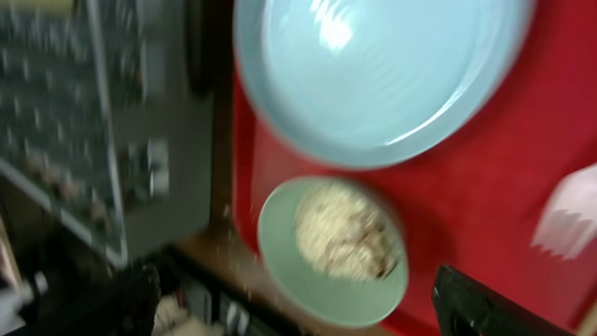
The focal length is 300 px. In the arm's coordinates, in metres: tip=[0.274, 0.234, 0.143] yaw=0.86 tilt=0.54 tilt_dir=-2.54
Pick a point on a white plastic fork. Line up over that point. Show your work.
White plastic fork: at (566, 229)
Going straight down, the gripper lands at: (400, 165)
Gap right in the image ~ 0.097 m
Gap up in the image ~ -0.024 m
Image right, in the arm's axes = (cos(yaw), sin(yaw)) = (cos(0.86), sin(0.86)) = (0.652, 0.758)
Image up, in the arm's axes = (-sin(yaw), cos(yaw)) = (-0.758, 0.652)
Move = gap right * image right + gap up * image up = 0.097 * (0.652, 0.758) + (-0.024) * (-0.758, 0.652) = (0.081, 0.058) m
New position = tip + move = (0.274, 0.234) + (0.081, 0.058) = (0.355, 0.292) m
Distance to move = sqrt(0.081**2 + 0.058**2) = 0.100 m
Lined up before the move (within 0.02 m)? 0.100 >= 0.02, so no
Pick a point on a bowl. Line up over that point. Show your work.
Bowl: at (349, 303)
Going straight down, the gripper lands at: (400, 165)
Gap right in the image ~ -0.029 m
Gap up in the image ~ -0.129 m
Image right, in the arm's axes = (cos(yaw), sin(yaw)) = (cos(0.86), sin(0.86)) = (0.652, 0.758)
Image up, in the arm's axes = (-sin(yaw), cos(yaw)) = (-0.758, 0.652)
Move = gap right * image right + gap up * image up = -0.029 * (0.652, 0.758) + (-0.129) * (-0.758, 0.652) = (0.079, -0.106) m
New position = tip + move = (0.274, 0.234) + (0.079, -0.106) = (0.353, 0.128) m
Distance to move = sqrt(0.079**2 + (-0.106)**2) = 0.132 m
Lined up before the move (within 0.02 m)? 0.132 >= 0.02, so no
